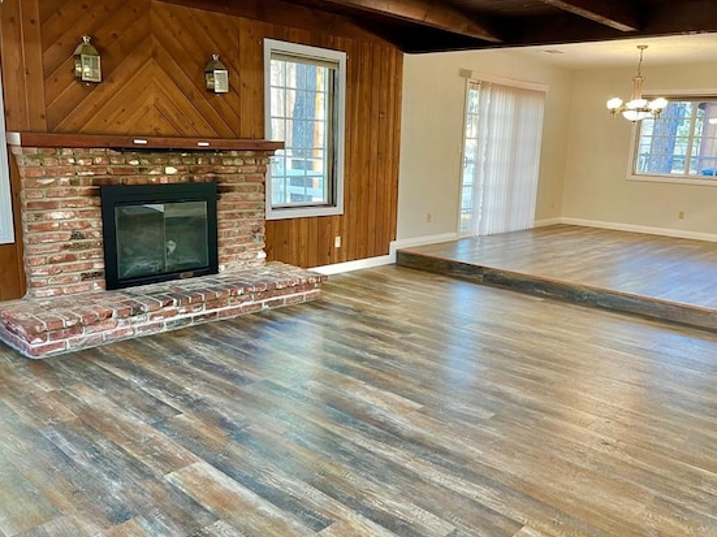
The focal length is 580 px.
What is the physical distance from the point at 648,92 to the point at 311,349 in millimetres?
7461

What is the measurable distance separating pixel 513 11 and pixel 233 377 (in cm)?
397

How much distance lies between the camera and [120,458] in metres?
2.61

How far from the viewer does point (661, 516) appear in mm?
2266

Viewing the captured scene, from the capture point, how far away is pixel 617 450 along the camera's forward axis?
2.74 meters

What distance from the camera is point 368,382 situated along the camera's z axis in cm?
344

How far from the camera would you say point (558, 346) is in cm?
415

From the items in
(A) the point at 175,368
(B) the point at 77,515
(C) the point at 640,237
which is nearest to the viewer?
(B) the point at 77,515

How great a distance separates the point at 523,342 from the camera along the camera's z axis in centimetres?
421

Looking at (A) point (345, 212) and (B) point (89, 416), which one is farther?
(A) point (345, 212)

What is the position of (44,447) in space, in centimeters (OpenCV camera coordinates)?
(-141, 81, 269)

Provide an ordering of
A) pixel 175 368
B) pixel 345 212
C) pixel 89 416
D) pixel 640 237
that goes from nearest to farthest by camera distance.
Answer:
1. pixel 89 416
2. pixel 175 368
3. pixel 345 212
4. pixel 640 237

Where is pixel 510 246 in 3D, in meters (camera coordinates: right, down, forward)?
(1.94, -0.28, 7.32)

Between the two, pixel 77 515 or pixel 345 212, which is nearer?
pixel 77 515

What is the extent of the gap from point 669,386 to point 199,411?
273 cm

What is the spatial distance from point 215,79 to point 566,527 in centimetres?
410

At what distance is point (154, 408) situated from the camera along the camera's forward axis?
308cm

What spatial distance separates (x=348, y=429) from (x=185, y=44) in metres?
3.40

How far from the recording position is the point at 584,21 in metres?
5.00

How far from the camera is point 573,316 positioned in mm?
4912

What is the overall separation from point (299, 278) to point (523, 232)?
473cm

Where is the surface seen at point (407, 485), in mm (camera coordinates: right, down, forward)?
(207, 905, 2441)

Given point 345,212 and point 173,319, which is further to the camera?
point 345,212
